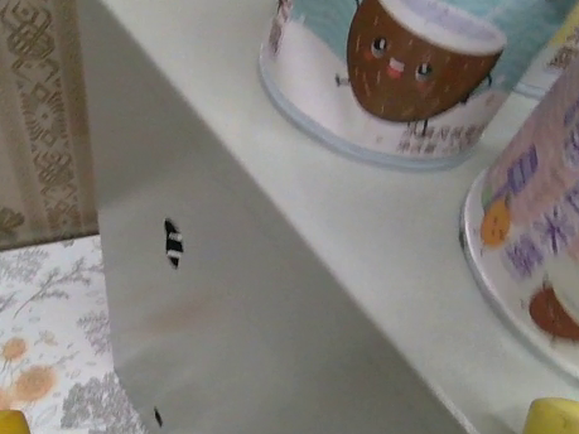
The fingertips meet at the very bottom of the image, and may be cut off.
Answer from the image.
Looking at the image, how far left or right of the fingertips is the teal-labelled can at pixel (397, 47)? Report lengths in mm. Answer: 27 mm right
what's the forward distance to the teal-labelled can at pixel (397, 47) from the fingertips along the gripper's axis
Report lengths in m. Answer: 0.048 m
